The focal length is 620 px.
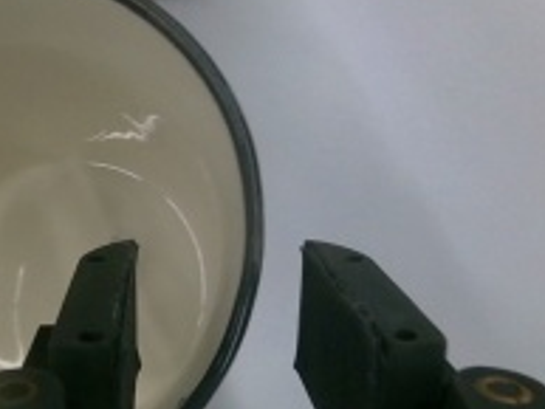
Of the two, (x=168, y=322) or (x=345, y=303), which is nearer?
(x=345, y=303)

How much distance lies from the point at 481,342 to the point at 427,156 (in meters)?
0.058

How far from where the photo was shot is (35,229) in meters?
0.166

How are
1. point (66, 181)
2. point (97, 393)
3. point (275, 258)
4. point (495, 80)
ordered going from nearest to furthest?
point (97, 393) < point (66, 181) < point (275, 258) < point (495, 80)

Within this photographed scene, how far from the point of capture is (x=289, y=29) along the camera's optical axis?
207mm

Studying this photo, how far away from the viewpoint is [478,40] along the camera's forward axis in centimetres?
21.3

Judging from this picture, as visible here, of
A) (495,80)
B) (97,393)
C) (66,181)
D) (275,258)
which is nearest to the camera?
(97,393)

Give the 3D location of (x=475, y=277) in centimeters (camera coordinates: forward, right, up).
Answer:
(19.2, 5.9, -2.2)

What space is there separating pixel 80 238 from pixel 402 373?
4.62 inches

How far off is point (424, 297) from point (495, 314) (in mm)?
20

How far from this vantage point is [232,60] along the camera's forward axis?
203mm

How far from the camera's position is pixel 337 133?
200mm

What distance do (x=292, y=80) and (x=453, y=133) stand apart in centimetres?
5.2

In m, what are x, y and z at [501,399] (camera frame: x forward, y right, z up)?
(0.072, 0.025, -0.022)

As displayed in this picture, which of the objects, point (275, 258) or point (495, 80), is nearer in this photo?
point (275, 258)

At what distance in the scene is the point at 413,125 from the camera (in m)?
0.203

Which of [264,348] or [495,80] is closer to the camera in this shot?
[264,348]

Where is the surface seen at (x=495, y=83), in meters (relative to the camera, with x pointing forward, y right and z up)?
(0.210, 0.068, 0.037)

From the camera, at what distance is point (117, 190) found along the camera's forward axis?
17.1cm

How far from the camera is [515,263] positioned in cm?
19.5

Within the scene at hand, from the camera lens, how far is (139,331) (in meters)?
0.174

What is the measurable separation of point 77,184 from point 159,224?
0.026 m
